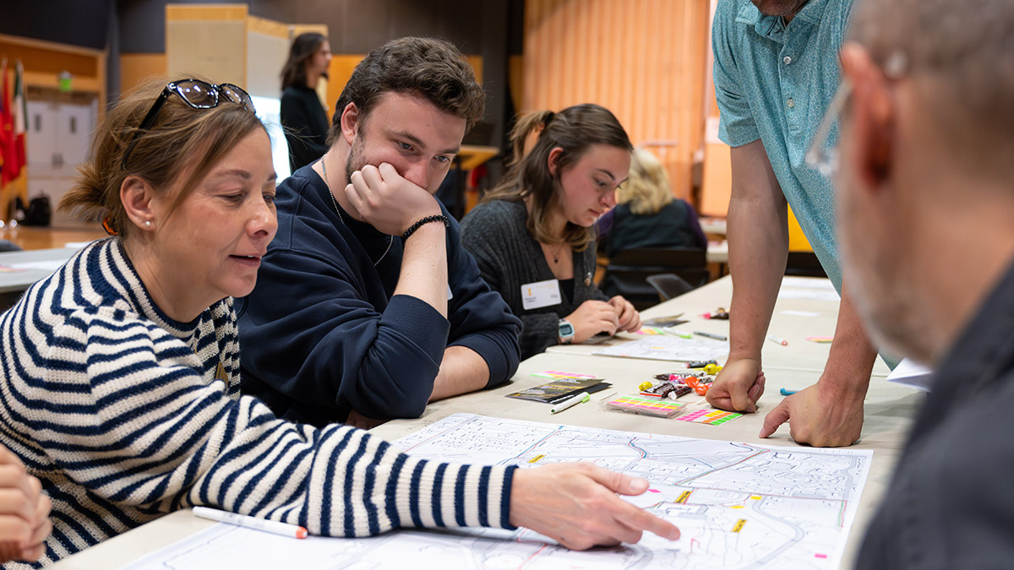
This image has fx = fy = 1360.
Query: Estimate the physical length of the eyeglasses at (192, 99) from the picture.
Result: 0.15 m
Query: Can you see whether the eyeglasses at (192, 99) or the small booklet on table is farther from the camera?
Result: the small booklet on table
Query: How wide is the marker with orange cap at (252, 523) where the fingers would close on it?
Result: 0.01 m
